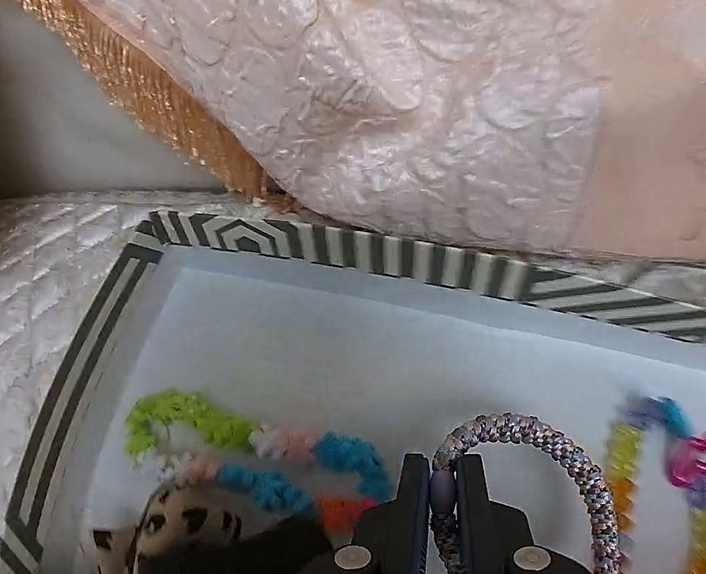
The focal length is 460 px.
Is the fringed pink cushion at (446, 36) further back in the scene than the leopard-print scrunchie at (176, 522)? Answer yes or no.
Yes.
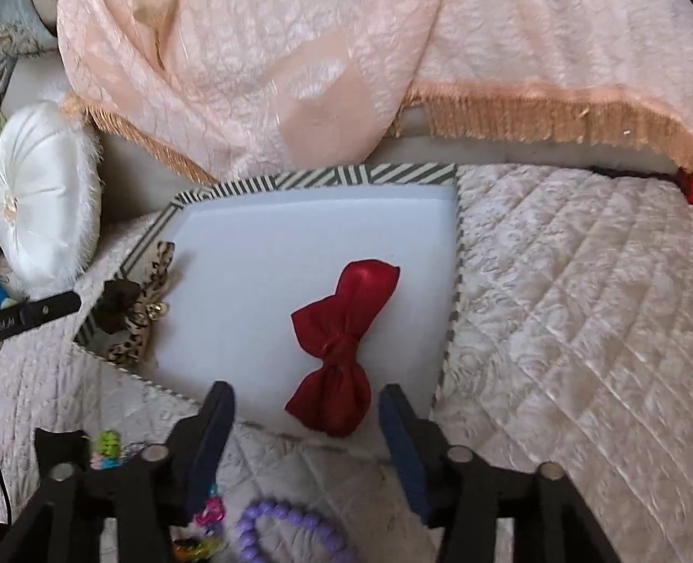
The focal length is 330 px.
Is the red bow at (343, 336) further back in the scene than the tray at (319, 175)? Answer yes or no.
No.
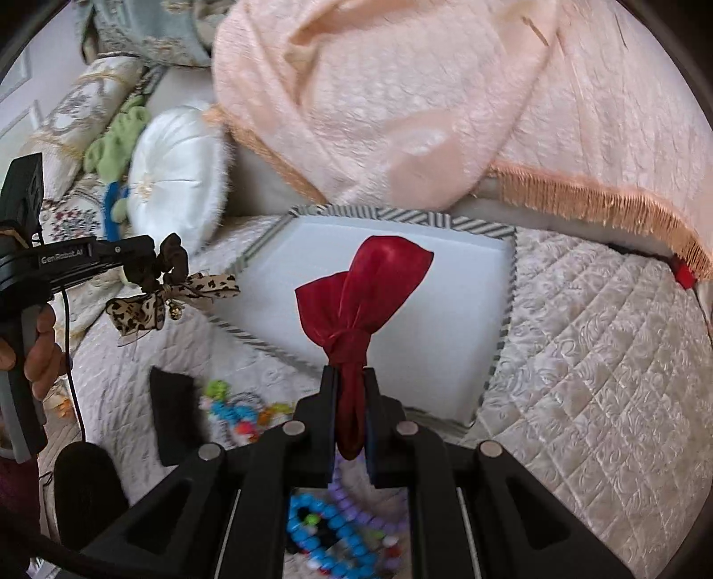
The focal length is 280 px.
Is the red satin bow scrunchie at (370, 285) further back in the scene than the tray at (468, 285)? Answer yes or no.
No.
